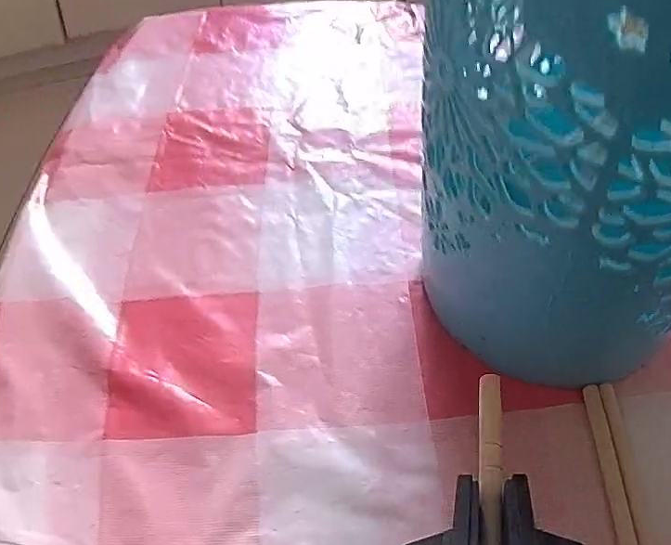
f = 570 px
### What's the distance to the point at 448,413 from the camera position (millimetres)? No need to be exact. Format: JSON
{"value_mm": 177}

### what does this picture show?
a teal container with a cut-out pattern stands on a shiny red and white checked tablecloth, with thin wooden sticks and dark gripper fingers in front of it.

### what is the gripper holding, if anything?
a thin wooden stick

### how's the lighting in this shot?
bright, with strong glare on the tablecloth

